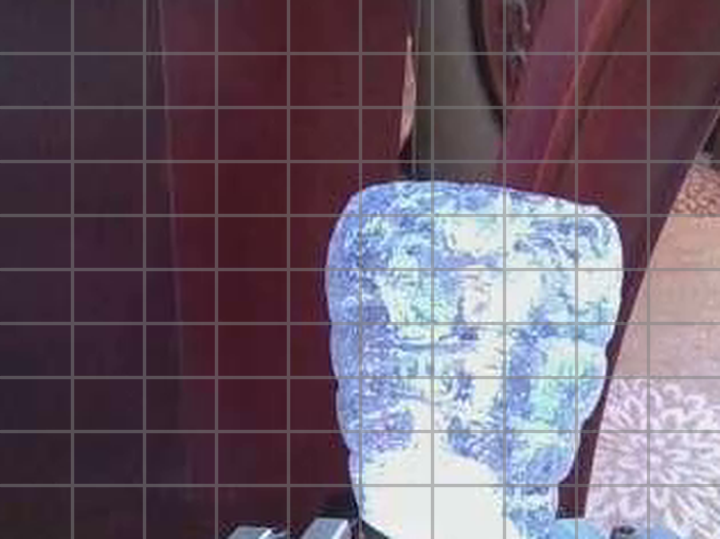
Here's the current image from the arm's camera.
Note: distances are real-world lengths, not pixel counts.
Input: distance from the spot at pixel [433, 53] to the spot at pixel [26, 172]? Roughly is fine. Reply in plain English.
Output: Best guess: 54 centimetres.
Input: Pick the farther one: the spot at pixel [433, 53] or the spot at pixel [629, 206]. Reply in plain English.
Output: My answer is the spot at pixel [433, 53].
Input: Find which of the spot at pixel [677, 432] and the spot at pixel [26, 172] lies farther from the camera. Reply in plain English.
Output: The spot at pixel [677, 432], I'd say.
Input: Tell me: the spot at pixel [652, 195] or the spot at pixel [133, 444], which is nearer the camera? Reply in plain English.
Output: The spot at pixel [652, 195] sits closer.
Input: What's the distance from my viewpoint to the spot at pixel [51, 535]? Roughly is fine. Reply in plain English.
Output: About 79 centimetres from the camera.
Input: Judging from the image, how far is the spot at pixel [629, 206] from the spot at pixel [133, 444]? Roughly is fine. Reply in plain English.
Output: About 57 centimetres apart.
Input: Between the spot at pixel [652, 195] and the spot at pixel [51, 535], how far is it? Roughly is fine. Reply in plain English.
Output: My estimate is 64 centimetres.
